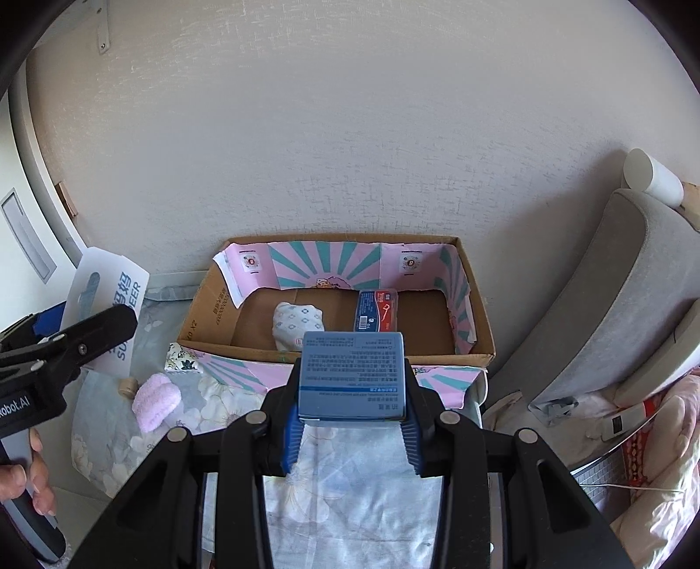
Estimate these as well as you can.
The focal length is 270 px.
> distance camera the blue box near (352, 371)
No need to be exact.
10 centimetres
> Find the distance between the spot at (451, 90) and the camera. No need to be exact.
20 centimetres
> In this picture, how far from the camera is the spot at (312, 138)? No need to be exact.
25 centimetres
> How far away does the spot at (254, 162) sit from the point where this was shot? No need to be exact.
27 centimetres
> Please estimate how far the spot at (147, 128) lies from the blue box near (352, 371). No need to be exact.
39 centimetres
> how far between the spot at (312, 138) and the spot at (254, 162)
No need to be exact.
7 centimetres
